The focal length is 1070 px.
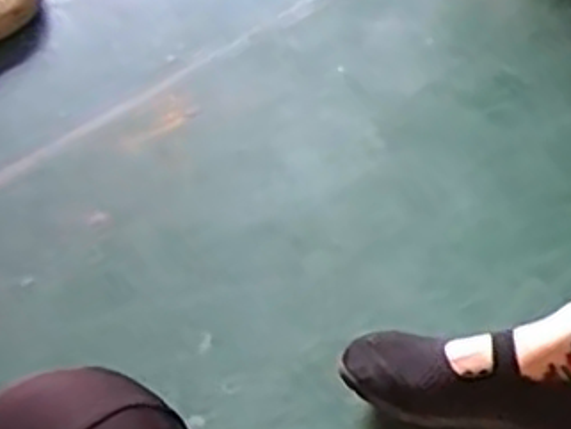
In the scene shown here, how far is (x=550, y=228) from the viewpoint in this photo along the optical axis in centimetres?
106.1

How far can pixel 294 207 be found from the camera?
108.2cm

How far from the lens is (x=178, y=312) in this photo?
3.365 feet

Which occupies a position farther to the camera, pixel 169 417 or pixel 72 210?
pixel 72 210

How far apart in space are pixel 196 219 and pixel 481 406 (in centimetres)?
34.0

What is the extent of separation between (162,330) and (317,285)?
0.154 metres

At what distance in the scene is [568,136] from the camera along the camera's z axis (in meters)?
1.122

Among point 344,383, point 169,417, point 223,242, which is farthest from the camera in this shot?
point 223,242

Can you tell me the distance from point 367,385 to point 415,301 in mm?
122

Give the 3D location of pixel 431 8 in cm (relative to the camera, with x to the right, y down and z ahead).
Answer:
(15.9, -22.6, 119.5)

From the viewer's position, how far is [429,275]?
1.029 m

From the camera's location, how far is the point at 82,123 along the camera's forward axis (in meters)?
1.121

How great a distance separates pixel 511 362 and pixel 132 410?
46.0cm

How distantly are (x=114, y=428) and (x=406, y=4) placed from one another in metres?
0.783

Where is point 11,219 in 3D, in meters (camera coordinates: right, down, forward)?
(-0.274, 0.005, 1.059)

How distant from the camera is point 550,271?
1.037 m

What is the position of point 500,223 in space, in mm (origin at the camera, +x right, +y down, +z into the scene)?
(209, 9, 1062)

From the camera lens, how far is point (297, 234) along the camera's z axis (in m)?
1.063

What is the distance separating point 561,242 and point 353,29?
0.318 m

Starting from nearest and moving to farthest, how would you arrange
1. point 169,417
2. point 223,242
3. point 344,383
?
point 169,417 < point 344,383 < point 223,242

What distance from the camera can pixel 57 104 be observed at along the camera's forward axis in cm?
113.0

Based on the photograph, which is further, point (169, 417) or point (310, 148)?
point (310, 148)

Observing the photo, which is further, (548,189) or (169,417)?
(548,189)
